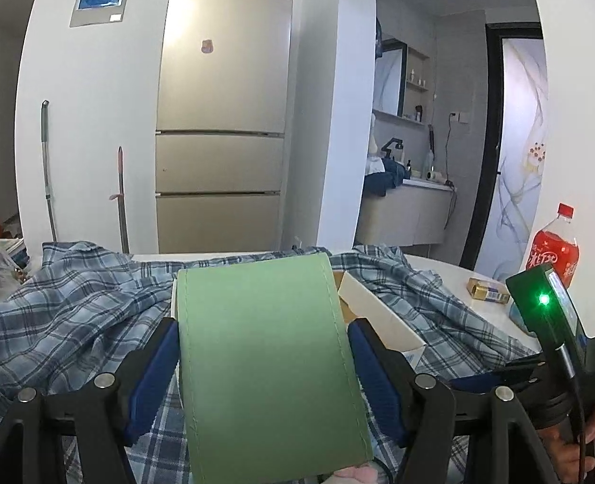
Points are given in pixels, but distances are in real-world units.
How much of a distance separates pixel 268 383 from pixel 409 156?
2287 mm

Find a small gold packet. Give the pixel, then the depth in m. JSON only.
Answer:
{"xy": [486, 291], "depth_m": 0.466}

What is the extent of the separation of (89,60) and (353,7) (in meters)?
1.429

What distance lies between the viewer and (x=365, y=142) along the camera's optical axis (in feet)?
4.667

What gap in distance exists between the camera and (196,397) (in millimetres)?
93

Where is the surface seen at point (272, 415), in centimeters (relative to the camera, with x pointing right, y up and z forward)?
(-0.8, -6.3, 9.3)

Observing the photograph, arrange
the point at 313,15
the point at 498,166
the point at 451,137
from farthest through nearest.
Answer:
the point at 451,137, the point at 498,166, the point at 313,15

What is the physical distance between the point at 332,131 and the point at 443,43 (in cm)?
161.1

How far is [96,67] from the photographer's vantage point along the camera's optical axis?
108.4 centimetres

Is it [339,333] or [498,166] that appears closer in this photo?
[339,333]

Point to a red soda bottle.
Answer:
[555,252]

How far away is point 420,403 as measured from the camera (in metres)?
0.070

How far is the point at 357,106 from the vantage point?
1337mm

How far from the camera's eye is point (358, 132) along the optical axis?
4.559 feet

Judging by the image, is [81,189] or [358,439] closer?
[358,439]

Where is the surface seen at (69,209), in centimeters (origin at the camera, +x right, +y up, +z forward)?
(-127.9, 19.0, 127.7)

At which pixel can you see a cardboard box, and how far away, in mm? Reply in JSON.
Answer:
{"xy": [379, 310], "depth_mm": 348}

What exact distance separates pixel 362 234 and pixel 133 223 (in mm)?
1288

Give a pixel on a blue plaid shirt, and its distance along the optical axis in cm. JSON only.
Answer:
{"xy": [75, 305], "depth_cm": 27.5}

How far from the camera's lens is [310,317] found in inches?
4.67

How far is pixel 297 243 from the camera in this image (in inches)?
68.60

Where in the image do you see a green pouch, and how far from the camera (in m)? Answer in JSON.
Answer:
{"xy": [272, 367], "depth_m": 0.105}
